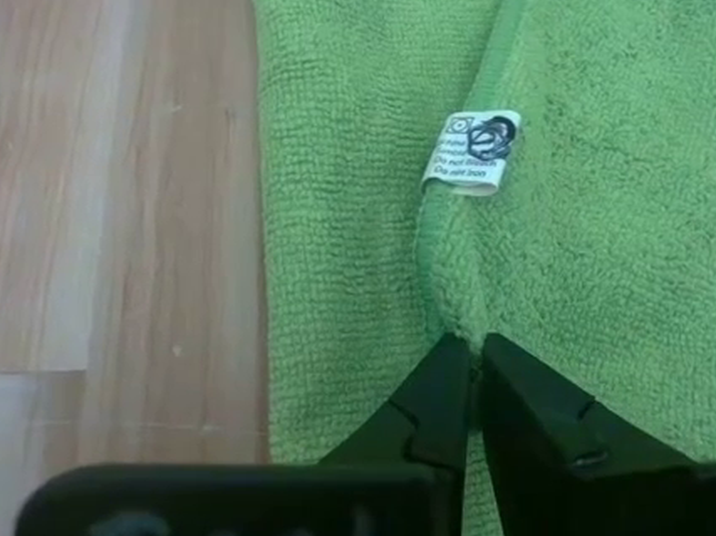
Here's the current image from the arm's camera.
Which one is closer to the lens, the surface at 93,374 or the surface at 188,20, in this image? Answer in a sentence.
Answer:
It's the surface at 93,374.
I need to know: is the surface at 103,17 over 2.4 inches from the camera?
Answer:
yes
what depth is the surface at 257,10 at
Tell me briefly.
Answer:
Approximately 5.4 inches.
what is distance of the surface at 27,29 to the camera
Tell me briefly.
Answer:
5.3 inches from the camera.
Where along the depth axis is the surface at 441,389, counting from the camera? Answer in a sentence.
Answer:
The camera is 3.1 inches from the surface at 441,389.
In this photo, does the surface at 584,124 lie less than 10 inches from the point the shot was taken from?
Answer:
yes
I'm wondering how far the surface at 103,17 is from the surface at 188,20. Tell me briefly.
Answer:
Roughly 0.8 inches.
